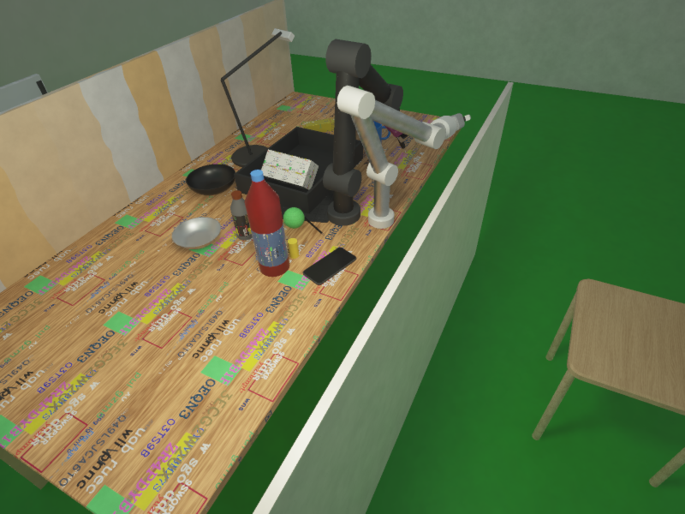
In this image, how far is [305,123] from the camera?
1868 mm

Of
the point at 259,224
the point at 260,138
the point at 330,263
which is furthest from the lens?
the point at 260,138

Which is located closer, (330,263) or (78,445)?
(78,445)

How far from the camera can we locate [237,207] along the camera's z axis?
128.2 cm

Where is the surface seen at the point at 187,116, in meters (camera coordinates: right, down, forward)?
(-0.588, -0.536, 1.657)

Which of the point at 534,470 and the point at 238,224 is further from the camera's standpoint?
the point at 534,470

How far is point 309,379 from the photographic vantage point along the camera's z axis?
5.985ft

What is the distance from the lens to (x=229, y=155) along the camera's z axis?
176.4cm

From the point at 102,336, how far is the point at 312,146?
41.56 inches

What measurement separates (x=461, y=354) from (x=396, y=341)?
907 mm

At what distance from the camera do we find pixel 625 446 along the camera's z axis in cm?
157.3

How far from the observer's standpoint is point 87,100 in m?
1.294

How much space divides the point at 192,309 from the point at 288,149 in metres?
0.845

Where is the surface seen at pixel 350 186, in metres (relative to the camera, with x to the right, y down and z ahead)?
(0.024, -0.210, 1.298)

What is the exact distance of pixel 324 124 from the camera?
1865mm

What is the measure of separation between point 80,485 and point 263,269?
2.051ft

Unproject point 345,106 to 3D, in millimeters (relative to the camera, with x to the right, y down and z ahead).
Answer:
(7, -362, 1049)

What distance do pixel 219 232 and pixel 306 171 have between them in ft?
1.198

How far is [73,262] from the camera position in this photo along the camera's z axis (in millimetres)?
1310

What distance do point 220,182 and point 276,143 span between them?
26.2 cm

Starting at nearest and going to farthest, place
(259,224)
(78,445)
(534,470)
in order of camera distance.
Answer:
1. (78,445)
2. (259,224)
3. (534,470)

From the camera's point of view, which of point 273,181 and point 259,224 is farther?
point 273,181

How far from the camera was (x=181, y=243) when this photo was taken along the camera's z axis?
1.334 meters
